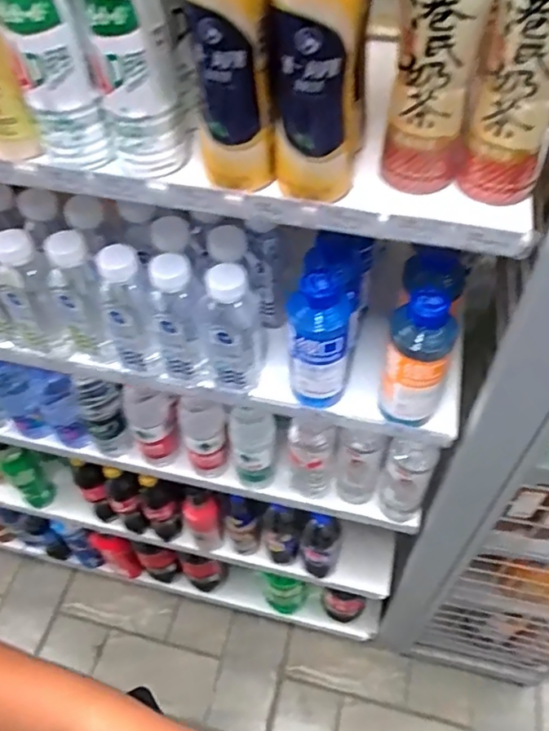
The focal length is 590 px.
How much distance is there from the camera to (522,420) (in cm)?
57.4

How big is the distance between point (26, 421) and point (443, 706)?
1.167 metres

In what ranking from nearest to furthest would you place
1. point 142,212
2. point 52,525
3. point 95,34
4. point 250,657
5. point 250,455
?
1. point 95,34
2. point 142,212
3. point 250,455
4. point 52,525
5. point 250,657

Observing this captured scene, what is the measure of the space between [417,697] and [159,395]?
1052 mm

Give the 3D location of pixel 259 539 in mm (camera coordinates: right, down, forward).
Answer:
(-29, 324, 1109)

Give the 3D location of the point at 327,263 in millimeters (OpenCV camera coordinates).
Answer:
(57, -109, 625)

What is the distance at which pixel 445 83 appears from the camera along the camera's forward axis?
16.59 inches

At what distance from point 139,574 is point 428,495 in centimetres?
98.4

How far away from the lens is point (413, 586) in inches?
42.52

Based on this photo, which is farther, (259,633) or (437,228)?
(259,633)

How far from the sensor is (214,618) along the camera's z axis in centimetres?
152.5

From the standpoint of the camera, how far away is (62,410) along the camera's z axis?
94.0 centimetres

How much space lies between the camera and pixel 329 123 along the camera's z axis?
43.5cm

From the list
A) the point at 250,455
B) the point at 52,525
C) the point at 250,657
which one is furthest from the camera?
the point at 250,657

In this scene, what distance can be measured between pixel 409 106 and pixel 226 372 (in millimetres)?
345

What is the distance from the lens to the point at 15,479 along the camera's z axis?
1152 millimetres

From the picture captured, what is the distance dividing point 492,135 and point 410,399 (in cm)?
28.4

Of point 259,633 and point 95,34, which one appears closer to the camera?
point 95,34

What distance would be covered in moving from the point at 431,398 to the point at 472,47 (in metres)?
0.344

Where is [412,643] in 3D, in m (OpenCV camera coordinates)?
(0.314, 0.631, 1.349)

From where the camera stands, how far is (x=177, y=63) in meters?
0.497

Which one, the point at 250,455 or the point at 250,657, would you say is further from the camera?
the point at 250,657

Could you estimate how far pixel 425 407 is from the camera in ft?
2.105
